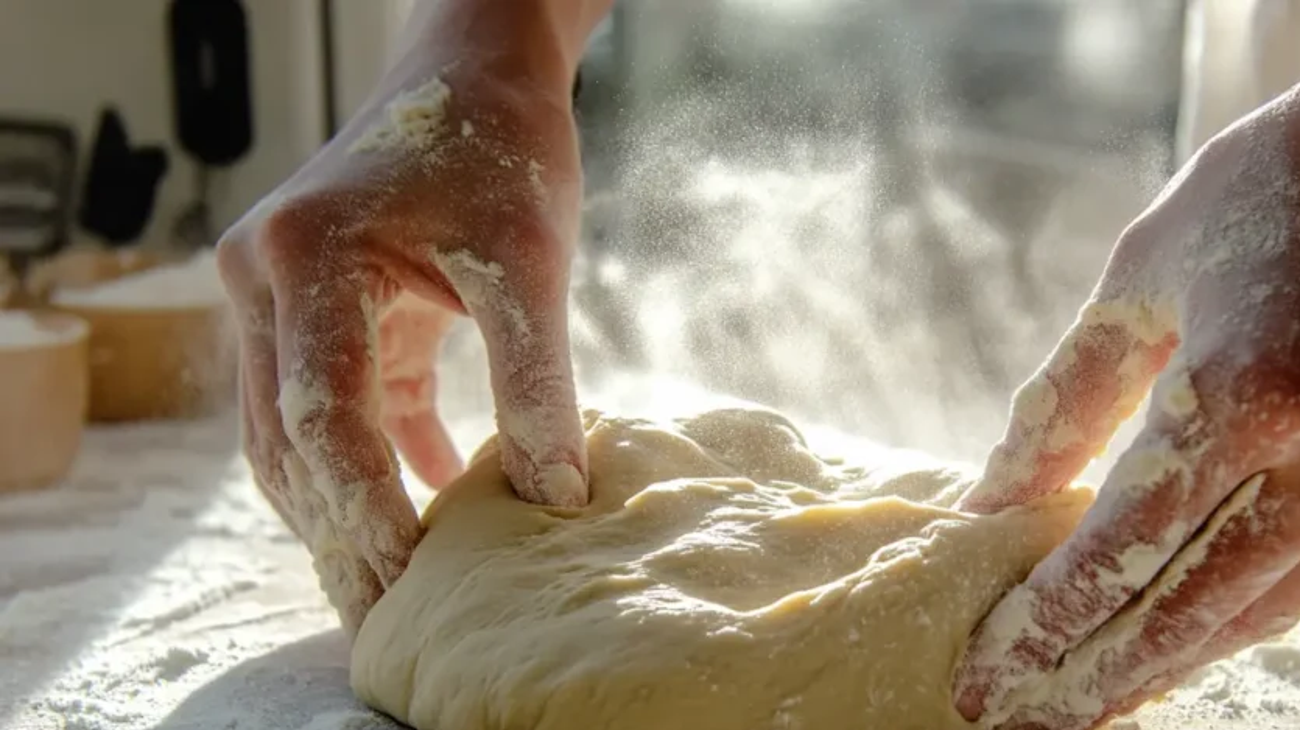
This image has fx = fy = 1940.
How much distance separates the camera from the kneaded dough at pixel (704, 612)?
[A] 2.50 meters
[B] 0.60 meters
[C] 1.56 meters
[D] 0.97 meters
B
